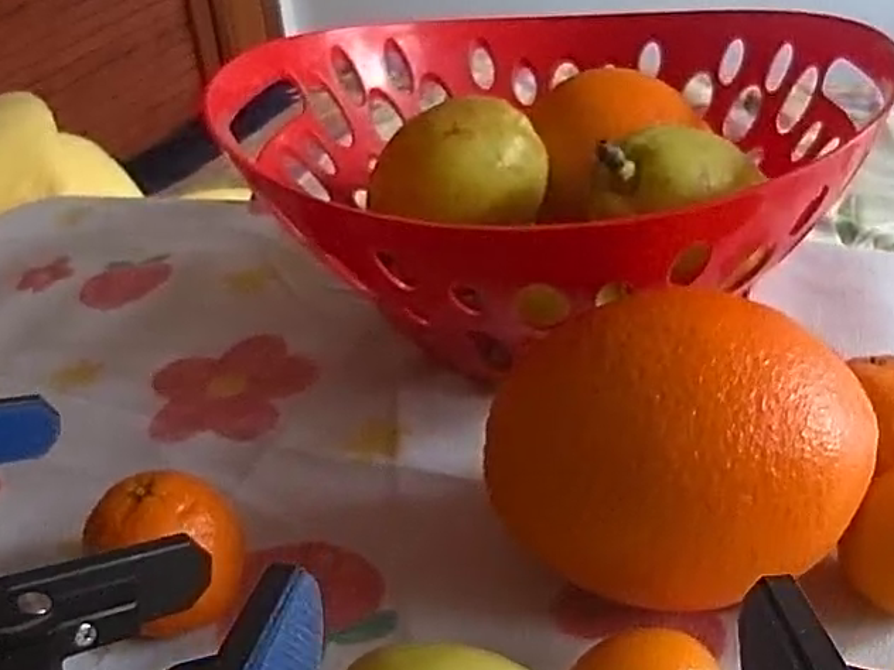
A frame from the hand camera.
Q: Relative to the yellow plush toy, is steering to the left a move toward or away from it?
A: Toward
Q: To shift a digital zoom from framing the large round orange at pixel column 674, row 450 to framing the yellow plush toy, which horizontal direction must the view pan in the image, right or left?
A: Left
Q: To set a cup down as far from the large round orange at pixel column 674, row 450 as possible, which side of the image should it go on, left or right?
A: Left
